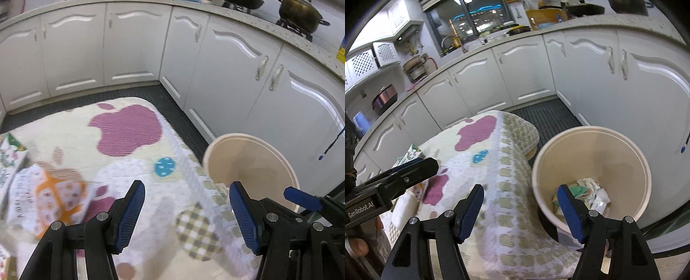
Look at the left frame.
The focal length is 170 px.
(1) For the cream waste bin at column 257, row 162 and the patterned cloth at column 161, row 232, which is farther from the camera?
Solution: cream waste bin
(2) In the actual world, the patterned cloth at column 161, row 232 is how far from the cream waste bin at column 257, row 162? Measure in cm.
Solution: 38.9
(3) Q: distance between the spot at column 239, row 130 and the spot at column 205, row 215? Measure in cm.
Solution: 58.5
(4) In this picture, how far from the camera is the spot at column 125, row 10? Measure in cm.
Solution: 83.5
(5) What is the depth value of the spot at column 239, row 130? Measure in cm.
Solution: 70.1
(6) how far is the spot at column 125, row 10 from the spot at column 186, row 204 in real life
Measure in cm.
Solution: 118.7
